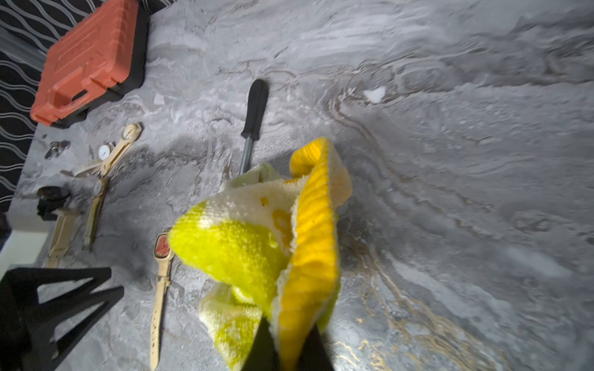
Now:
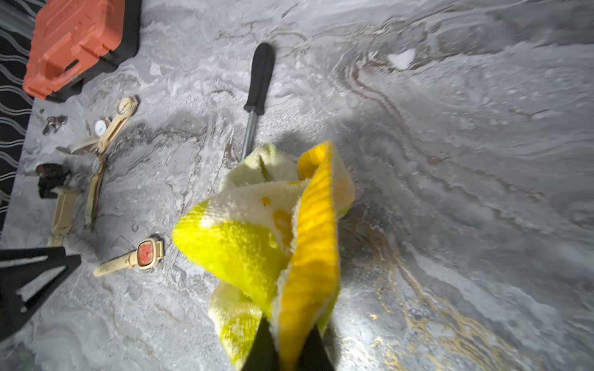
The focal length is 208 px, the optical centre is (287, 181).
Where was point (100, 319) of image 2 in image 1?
[94, 341]
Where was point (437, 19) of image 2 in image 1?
[402, 63]
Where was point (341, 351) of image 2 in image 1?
[331, 355]
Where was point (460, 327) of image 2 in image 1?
[434, 326]
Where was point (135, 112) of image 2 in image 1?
[138, 137]
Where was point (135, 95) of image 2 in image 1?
[139, 123]
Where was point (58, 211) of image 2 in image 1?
[56, 233]
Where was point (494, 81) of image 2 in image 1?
[448, 113]
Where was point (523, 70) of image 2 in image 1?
[470, 105]
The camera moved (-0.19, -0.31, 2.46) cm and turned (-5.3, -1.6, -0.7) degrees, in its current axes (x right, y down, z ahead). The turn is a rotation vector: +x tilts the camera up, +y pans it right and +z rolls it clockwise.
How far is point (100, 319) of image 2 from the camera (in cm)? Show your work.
Match in image 1: (94, 341)
Lens distortion: small, but non-square pixels can throw off triangulation
Depth ≈ 29.1 cm
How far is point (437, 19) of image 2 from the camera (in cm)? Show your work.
Match in image 1: (402, 63)
Lens distortion: small, but non-square pixels can throw off triangulation
Depth ≈ 18.5 cm
